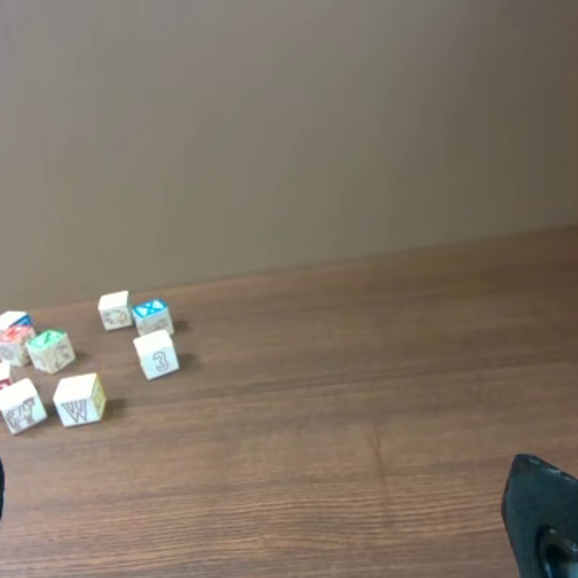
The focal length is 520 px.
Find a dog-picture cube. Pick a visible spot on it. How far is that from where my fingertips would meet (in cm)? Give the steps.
Where the fingertips would meet: pixel (252, 479), depth ≈ 9.5 cm
Dog-picture cube: pixel (18, 398), depth ≈ 42.0 cm
Ahead = object depth - fingertip depth = 42.0 - 9.5 = 32.5 cm
Right of the fingertips ≈ -19.0 cm
Down from the fingertips ≈ 5.5 cm
Distance = sqrt(ahead^2 + right^2 + down^2) = sqrt(32.5^2 + (-19.0)^2 + 5.5^2) = 38.0 cm
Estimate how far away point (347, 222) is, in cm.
61.0
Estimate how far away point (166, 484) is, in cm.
35.0
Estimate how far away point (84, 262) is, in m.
0.630
